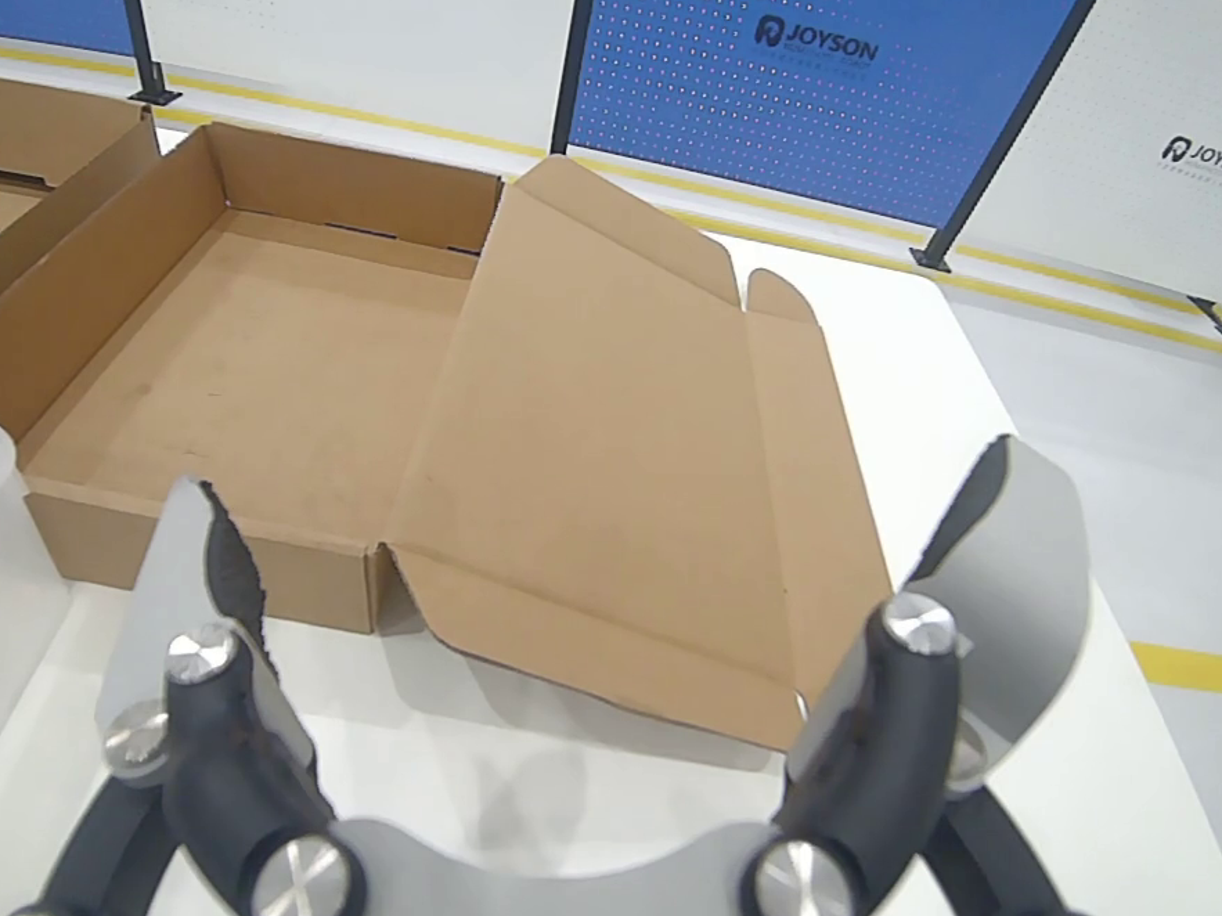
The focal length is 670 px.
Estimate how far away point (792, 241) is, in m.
2.292
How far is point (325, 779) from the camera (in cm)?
25.4
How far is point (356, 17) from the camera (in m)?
2.111
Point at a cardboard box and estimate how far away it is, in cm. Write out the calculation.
Position in the image: (599, 461)
Edges: (5, 292), (866, 500)
Size in the image = sqrt((866 - 5)^2 + (500 - 292)^2) = 886 px
Actual size: about 48.0 cm
Distance from the camera = focal length * actual size / size in the image = 670 * 48.0 / 886 = 36.3 cm
